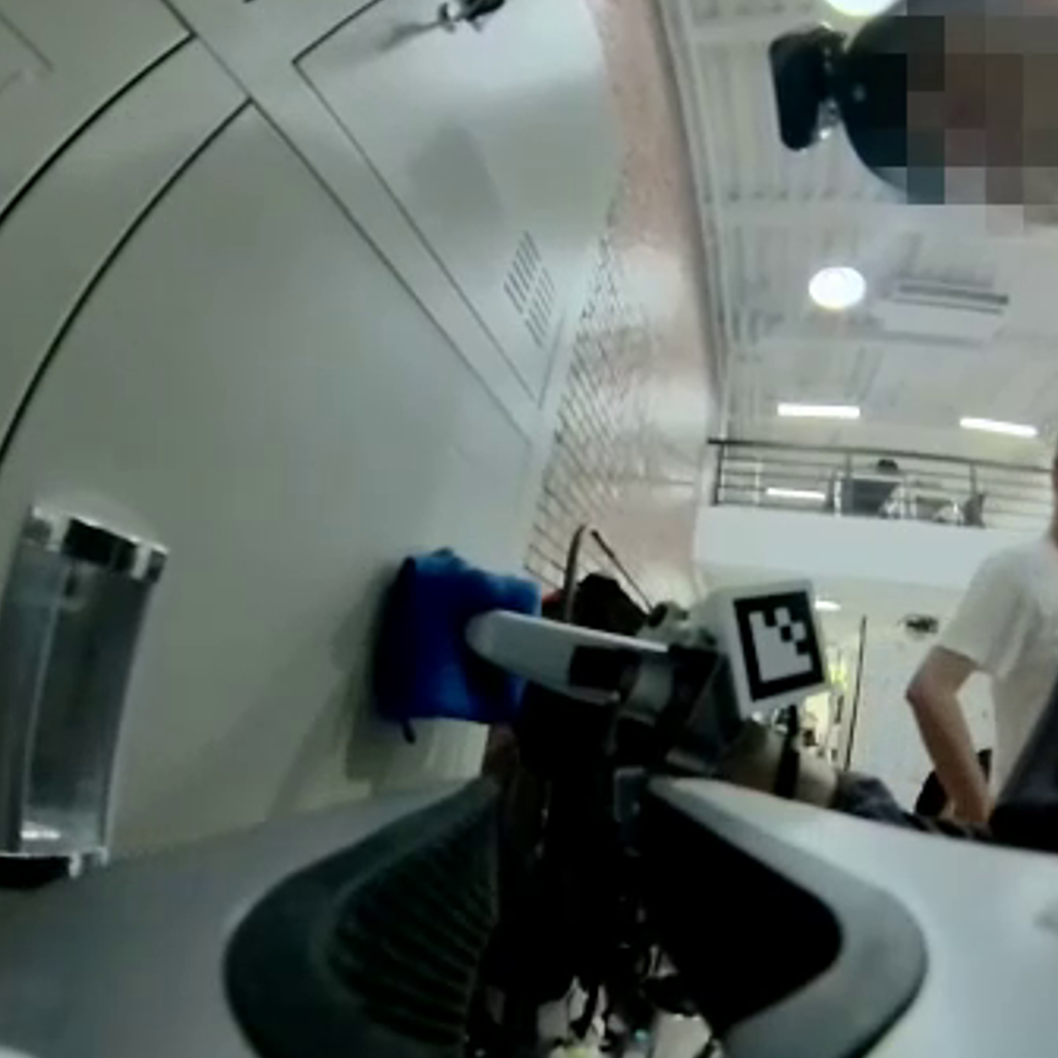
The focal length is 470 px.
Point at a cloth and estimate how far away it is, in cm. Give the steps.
Location: (432, 640)
Endpoints: (436, 719), (468, 562)
Span in pixels = sqrt((468 - 436)^2 + (719 - 562)^2) = 160 px
Actual span ≈ 7.6 cm
Distance from the camera = focal length * actual span / span in pixels = 470 * 7.6 / 160 = 22.3 cm
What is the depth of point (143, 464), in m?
0.106
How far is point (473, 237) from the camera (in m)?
0.236
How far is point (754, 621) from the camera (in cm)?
23.0
